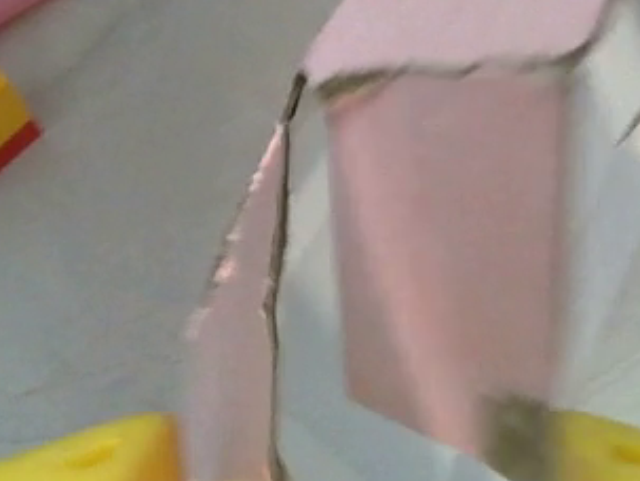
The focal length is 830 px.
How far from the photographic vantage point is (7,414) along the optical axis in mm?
330

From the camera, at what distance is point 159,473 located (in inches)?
3.50

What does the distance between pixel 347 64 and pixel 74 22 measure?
32.9 centimetres

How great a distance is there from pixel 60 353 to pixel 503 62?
1.012ft

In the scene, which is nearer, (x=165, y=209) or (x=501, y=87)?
(x=501, y=87)

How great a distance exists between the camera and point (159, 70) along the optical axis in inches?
14.28

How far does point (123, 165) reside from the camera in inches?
13.90

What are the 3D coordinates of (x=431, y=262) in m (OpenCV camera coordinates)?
(0.008, 0.002, 0.063)

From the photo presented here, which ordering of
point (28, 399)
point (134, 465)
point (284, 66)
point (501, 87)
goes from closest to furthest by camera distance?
point (501, 87)
point (134, 465)
point (28, 399)
point (284, 66)

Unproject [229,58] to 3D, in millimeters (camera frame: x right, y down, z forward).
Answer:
(-40, -82, 367)

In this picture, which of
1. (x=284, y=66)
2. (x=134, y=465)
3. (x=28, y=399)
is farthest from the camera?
(x=284, y=66)

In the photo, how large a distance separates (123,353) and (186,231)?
5.5 cm

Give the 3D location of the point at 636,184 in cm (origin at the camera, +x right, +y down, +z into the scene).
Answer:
(14.3, -2.5, 36.8)

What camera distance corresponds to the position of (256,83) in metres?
0.365

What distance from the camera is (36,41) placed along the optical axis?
36.1cm

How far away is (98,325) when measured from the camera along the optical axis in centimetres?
33.9

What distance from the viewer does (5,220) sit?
1.131 ft

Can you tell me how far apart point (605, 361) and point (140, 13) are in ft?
0.830

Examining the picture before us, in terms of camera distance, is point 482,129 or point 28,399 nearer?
point 482,129

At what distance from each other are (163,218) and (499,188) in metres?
0.303

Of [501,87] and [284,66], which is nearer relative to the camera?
[501,87]

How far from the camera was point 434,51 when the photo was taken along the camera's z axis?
0.196ft
